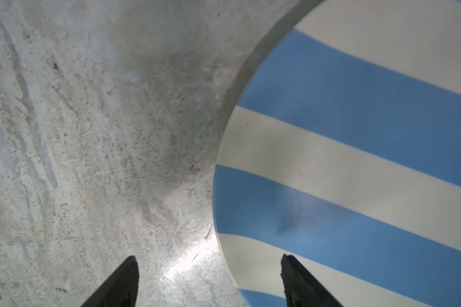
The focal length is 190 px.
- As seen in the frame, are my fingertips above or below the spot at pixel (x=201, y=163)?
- In the frame, the fingertips are below the spot at pixel (x=201, y=163).
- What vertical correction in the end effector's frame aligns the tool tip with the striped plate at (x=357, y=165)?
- It's 38 mm up.
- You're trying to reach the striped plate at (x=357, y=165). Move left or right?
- Right, that's it.
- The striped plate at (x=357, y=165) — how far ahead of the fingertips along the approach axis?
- 26 mm.
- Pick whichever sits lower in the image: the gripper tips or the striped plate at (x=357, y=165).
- The gripper tips are lower in the image.
